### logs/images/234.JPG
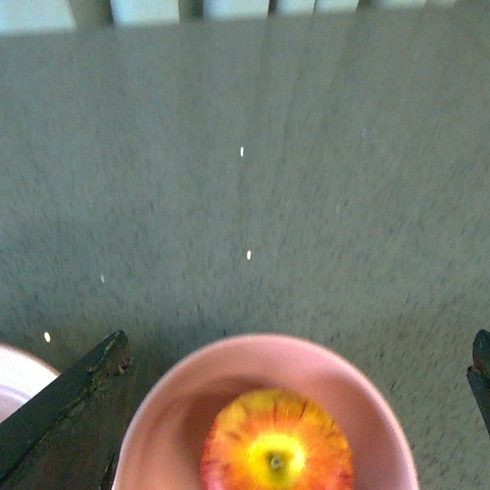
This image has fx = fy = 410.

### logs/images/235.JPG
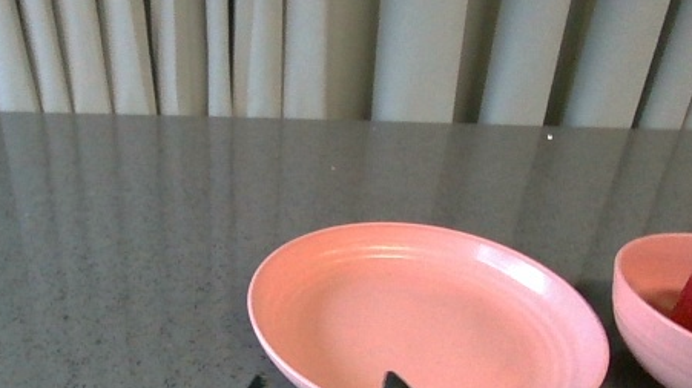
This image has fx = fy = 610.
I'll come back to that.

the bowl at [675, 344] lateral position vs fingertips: right by 185 millimeters
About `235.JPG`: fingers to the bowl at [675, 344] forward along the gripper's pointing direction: 145 millimeters
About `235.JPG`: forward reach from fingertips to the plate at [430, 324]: 217 millimeters
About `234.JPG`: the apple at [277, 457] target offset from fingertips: left by 1 millimeter, down by 89 millimeters and forward by 25 millimeters
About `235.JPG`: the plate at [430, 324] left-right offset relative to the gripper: right by 94 millimeters
